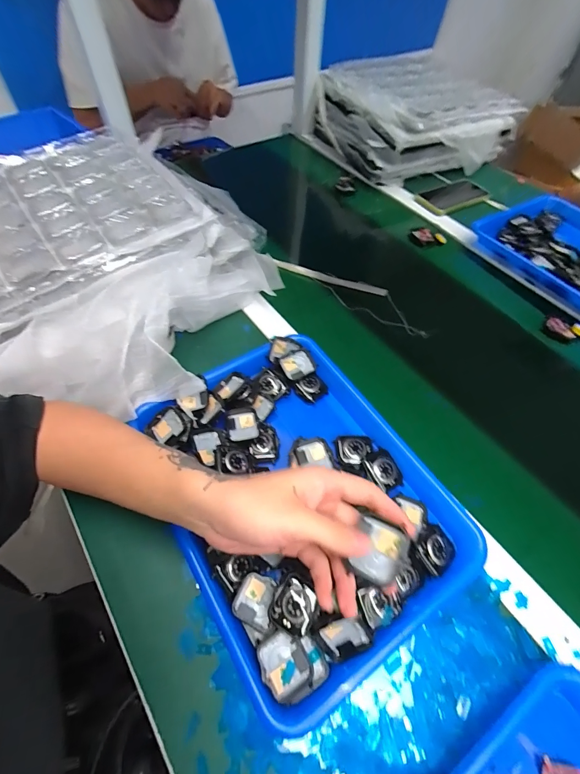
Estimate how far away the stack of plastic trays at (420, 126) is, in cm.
79.9
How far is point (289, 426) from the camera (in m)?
0.350
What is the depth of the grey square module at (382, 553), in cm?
25.1
